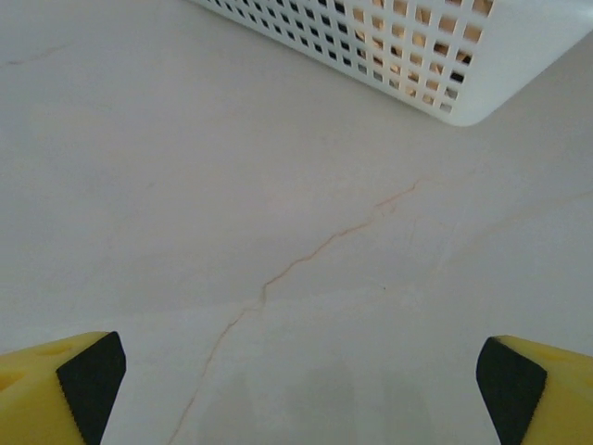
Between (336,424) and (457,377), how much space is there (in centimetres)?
5.6

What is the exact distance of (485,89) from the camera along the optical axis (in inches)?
6.51

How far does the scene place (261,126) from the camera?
0.728ft

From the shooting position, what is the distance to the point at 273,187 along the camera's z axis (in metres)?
0.203

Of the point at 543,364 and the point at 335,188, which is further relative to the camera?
the point at 335,188

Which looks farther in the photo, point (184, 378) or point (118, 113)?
point (118, 113)

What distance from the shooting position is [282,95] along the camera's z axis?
0.232 metres

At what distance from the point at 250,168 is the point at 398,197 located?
0.276ft

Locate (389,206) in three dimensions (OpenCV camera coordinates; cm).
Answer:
(5.0, -0.9, 19.3)

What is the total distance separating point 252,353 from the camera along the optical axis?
16.6cm

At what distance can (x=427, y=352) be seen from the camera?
161 mm

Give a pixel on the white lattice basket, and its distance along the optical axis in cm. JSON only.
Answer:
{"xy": [482, 93], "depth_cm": 16.8}

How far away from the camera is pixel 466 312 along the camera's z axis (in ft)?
0.549

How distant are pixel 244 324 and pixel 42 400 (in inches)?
4.28

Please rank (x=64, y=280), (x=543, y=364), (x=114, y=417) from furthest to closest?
(x=64, y=280), (x=114, y=417), (x=543, y=364)

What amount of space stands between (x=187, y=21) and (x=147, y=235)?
17.3 cm

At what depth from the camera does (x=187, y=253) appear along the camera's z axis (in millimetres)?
189

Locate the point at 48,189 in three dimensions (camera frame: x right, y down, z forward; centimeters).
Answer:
(-14.4, -1.9, 21.2)
